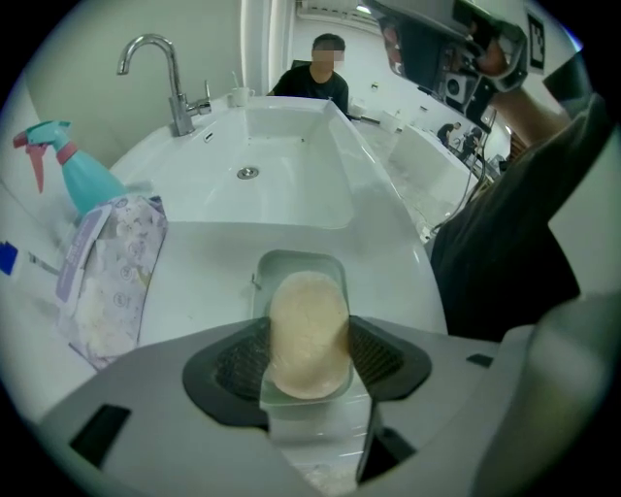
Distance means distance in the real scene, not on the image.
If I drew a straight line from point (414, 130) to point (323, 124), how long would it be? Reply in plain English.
It's about 74.3 inches.
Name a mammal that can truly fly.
A bat is a mammal that can truly fly.
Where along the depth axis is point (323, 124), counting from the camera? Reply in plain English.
About 16.2 inches from the camera.
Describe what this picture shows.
A gripper's jaws are around a pale oval bar resting in a dish beside a white sink, with a spray bottle and a soft floral-patterned package to the left and people in the background.
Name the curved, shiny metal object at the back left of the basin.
A faucet
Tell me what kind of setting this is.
It is an indoor room with white walls, viewed from beside a white sink.
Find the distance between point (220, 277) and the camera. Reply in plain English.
About 4.7 inches from the camera.
